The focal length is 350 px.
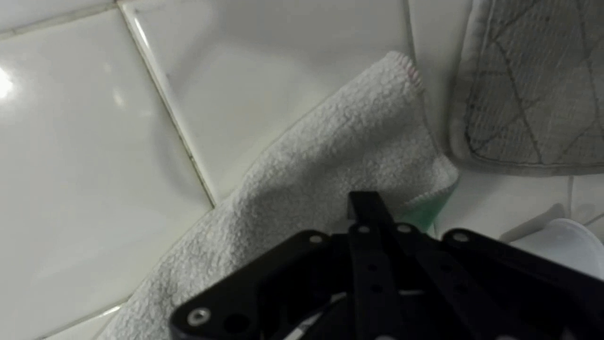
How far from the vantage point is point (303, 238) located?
0.393 feet

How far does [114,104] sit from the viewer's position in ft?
0.425

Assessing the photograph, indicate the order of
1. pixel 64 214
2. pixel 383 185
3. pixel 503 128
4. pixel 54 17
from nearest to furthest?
1. pixel 54 17
2. pixel 64 214
3. pixel 383 185
4. pixel 503 128

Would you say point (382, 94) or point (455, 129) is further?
point (455, 129)

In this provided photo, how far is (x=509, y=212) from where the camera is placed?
0.228 m

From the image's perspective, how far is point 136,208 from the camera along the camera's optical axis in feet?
0.476

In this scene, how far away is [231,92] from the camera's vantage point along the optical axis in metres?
0.142

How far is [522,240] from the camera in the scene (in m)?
0.229

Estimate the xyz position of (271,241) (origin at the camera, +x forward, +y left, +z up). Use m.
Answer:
(0.159, 0.015, -0.031)

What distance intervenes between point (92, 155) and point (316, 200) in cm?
9.4

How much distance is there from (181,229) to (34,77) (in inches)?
3.07

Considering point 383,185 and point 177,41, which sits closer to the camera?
point 177,41

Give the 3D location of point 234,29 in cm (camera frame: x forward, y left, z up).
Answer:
(13.5, 2.7, 5.6)

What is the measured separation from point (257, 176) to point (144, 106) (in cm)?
5.2

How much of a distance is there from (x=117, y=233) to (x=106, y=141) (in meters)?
0.040

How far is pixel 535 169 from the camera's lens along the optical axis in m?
0.212

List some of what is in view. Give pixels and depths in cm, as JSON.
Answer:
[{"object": "grey quilted mat", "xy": [533, 85], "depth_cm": 18.5}]

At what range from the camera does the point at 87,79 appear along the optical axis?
0.124 metres
